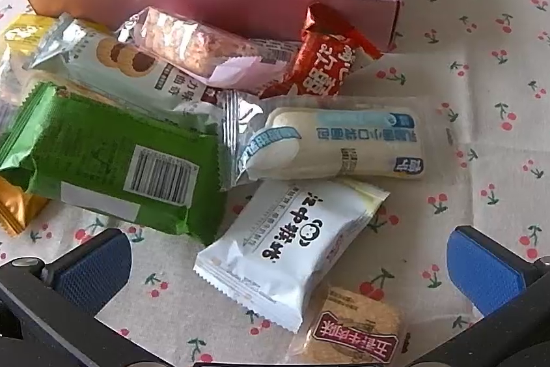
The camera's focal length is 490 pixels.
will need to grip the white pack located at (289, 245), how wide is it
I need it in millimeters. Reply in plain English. The breadth of the white pack located at (289, 245) is about 51 millimeters.
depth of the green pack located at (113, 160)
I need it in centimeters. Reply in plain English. In this image, the depth of the green pack located at (113, 160) is roughly 20.7 centimeters.
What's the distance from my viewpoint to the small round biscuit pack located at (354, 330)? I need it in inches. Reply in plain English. From the lens, the small round biscuit pack located at (354, 330) is about 7.6 inches away.
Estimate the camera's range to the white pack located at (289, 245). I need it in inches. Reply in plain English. The distance between the lens and the white pack located at (289, 245) is 8.6 inches.
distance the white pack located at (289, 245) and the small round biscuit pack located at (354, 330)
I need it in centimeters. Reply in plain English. In the real scene, the white pack located at (289, 245) and the small round biscuit pack located at (354, 330) are separated by 4.9 centimeters, point to point.
